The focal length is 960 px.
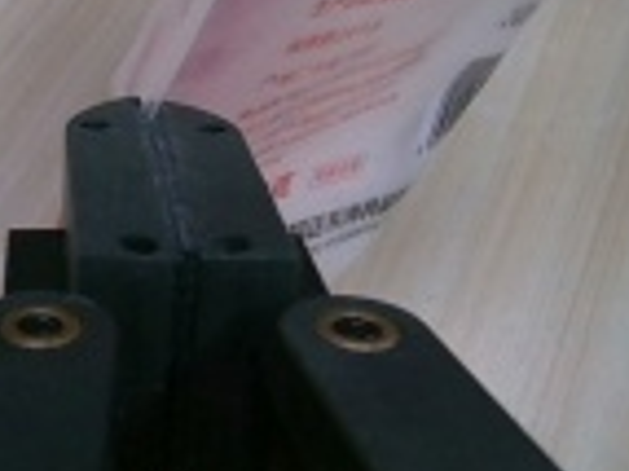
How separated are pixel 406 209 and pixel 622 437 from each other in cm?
6.7

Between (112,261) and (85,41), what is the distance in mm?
157

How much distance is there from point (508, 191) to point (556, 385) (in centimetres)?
4.9

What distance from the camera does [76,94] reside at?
0.720 feet

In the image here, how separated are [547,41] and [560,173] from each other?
0.143 feet

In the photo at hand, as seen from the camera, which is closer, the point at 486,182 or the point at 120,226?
the point at 120,226

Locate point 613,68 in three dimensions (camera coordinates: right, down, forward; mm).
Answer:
(79, -47, 287)

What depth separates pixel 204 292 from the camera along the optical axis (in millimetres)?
83

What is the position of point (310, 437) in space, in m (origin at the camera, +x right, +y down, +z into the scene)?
(-0.001, 0.015, 0.072)

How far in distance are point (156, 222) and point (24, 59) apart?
0.478 feet

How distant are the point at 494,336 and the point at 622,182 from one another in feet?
0.207

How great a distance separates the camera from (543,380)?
0.229 metres

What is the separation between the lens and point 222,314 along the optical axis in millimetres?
84

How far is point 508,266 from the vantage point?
240 mm

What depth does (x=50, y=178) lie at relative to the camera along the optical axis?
0.207 m

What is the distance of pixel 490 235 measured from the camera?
0.798 feet

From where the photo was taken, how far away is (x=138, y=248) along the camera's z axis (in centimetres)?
8.6

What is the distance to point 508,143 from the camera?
25.9cm

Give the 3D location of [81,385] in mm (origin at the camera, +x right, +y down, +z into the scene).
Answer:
(-16, 11, 66)
